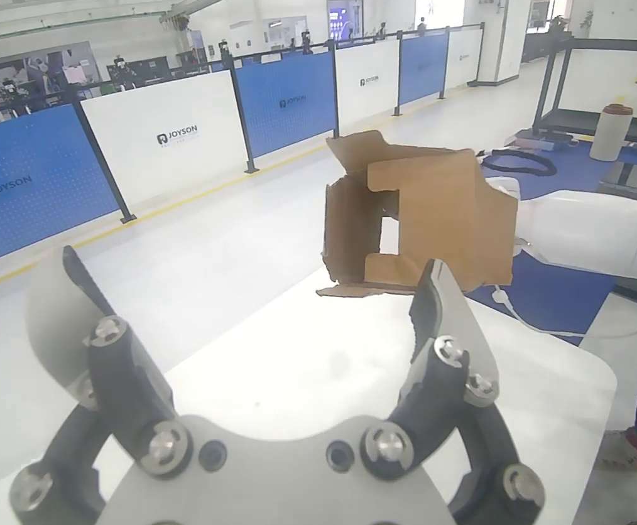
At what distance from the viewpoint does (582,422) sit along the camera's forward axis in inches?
18.58

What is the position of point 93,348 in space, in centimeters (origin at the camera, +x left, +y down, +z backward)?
(5.4, 2.1, -6.6)

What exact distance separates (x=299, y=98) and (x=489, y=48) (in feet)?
12.510

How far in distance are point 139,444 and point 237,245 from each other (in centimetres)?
222.9

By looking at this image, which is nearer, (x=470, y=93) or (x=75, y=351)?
(x=75, y=351)

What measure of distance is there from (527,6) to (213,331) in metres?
6.881

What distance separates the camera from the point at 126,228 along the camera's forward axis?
2.618 metres

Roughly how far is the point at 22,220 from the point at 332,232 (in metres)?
3.211

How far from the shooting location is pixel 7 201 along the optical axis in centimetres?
204.5

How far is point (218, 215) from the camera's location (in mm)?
2647

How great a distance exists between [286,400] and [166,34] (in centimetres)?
669.2

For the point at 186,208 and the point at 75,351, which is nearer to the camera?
the point at 75,351

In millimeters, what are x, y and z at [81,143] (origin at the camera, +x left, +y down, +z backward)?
(2014, -1012, -2242)

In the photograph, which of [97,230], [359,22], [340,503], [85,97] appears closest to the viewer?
[340,503]

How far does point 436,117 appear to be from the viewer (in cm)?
423.1

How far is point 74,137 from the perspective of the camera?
2190 mm

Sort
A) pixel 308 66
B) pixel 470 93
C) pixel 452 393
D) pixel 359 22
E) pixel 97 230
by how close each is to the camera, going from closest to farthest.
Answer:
pixel 452 393 → pixel 97 230 → pixel 308 66 → pixel 470 93 → pixel 359 22

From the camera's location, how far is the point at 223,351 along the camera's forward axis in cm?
61.5

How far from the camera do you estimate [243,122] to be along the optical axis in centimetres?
316.3

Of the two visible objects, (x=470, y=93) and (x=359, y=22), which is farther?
(x=359, y=22)

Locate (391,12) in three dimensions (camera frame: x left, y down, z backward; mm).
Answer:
(-1484, -4959, -5761)

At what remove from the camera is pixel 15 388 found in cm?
132.2

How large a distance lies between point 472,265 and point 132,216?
3255 millimetres
